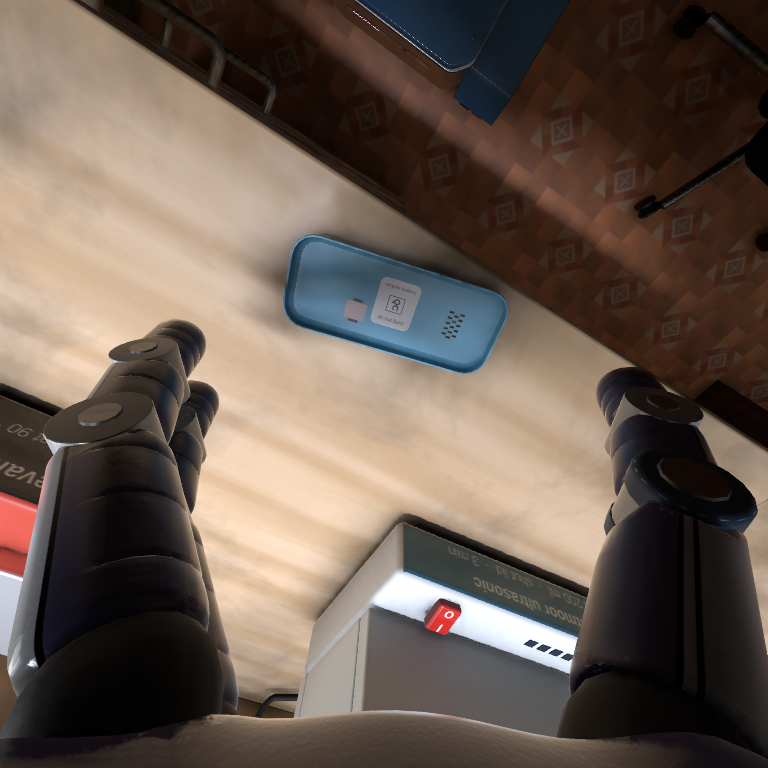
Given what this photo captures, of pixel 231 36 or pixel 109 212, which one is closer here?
pixel 109 212

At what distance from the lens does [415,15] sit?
0.640 m

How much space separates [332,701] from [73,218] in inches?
11.96

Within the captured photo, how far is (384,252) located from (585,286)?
3.727 ft

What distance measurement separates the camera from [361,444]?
23.6 cm

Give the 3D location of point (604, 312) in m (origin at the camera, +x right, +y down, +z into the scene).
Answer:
(0.685, -0.222, 1.147)

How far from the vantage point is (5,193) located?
172 millimetres

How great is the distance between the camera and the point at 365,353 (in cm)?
20.5

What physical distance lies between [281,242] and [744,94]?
4.276 ft

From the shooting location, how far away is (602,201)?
3.279 ft

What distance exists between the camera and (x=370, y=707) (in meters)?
0.197

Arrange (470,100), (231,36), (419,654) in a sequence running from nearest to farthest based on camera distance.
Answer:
(419,654) → (470,100) → (231,36)

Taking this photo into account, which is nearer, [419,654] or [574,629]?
[419,654]

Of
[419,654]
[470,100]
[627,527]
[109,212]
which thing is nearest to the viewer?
[627,527]

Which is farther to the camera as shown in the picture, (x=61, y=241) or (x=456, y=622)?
(x=456, y=622)

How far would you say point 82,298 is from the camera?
0.643 ft

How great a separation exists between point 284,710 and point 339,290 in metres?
0.503

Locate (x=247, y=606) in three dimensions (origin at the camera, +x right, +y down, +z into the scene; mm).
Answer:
(-122, 200, 331)

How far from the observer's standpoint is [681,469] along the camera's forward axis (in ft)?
0.247

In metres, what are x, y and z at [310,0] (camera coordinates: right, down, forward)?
(-0.165, -0.862, 0.829)

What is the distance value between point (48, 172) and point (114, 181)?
3.0cm

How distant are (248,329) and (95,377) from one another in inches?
4.06

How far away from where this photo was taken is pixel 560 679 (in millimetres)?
269
